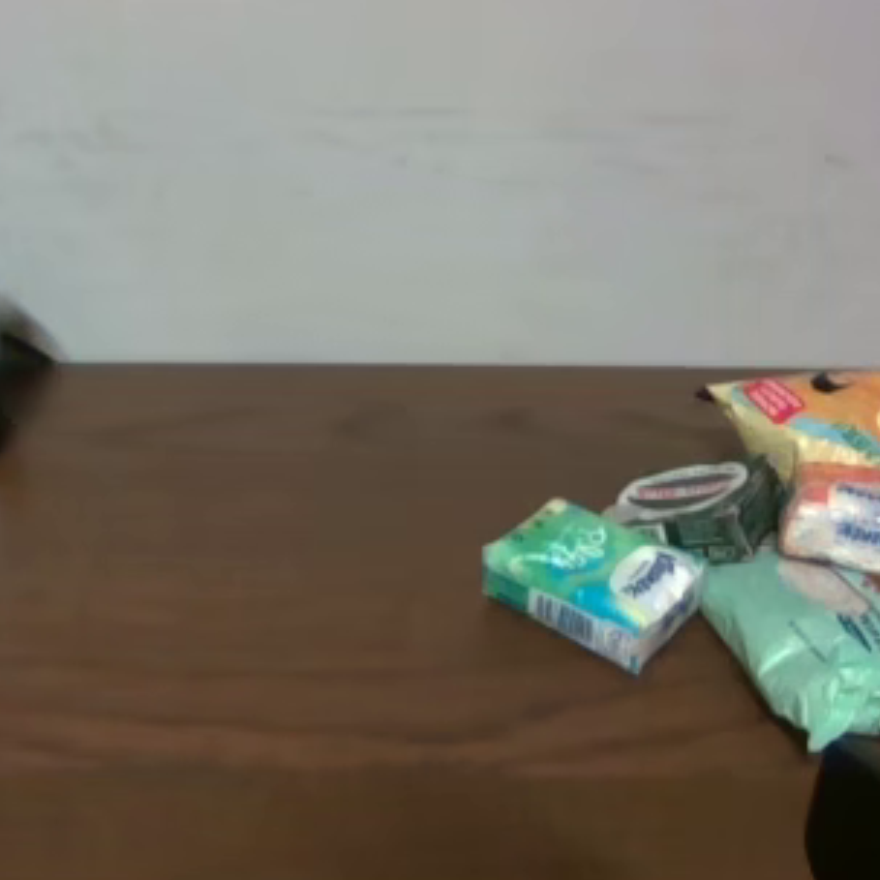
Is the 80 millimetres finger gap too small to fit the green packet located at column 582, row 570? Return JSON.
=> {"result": false}
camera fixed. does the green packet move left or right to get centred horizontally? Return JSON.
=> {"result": "left"}
